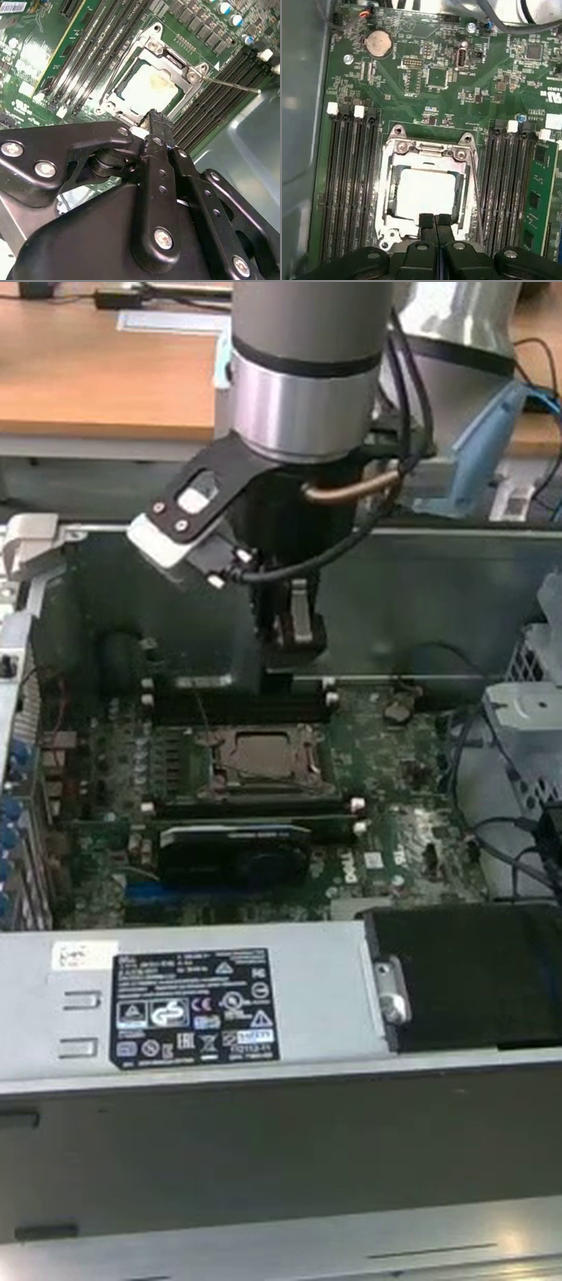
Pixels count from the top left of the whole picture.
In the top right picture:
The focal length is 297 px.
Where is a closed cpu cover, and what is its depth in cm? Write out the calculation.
Pixel: (428, 149)
Edge pixels: (378, 189), (477, 184)
Apparent size = √((477 − 378)² + (189 − 184)²) = 99 px
Physical size ≈ 7.9 cm
Distance from the camera = focal length × physical size ÷ apparent size = 297 × 7.9 ÷ 99 = 23.7 cm
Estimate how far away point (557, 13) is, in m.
0.244
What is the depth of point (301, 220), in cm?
23.3
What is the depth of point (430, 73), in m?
0.235
